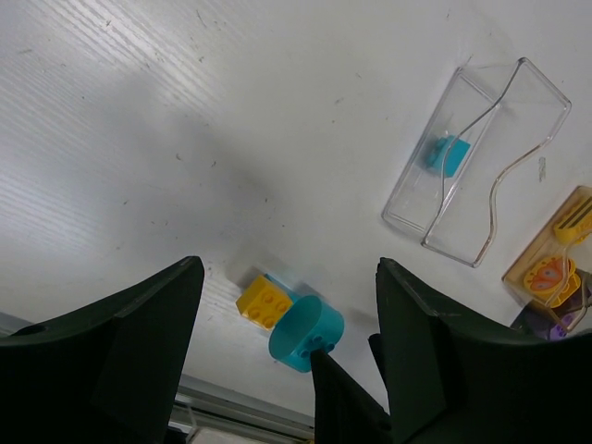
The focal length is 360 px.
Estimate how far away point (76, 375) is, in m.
0.068
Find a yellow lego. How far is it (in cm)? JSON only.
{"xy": [264, 302], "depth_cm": 28.4}
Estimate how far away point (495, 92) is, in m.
0.348
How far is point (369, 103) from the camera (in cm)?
30.2
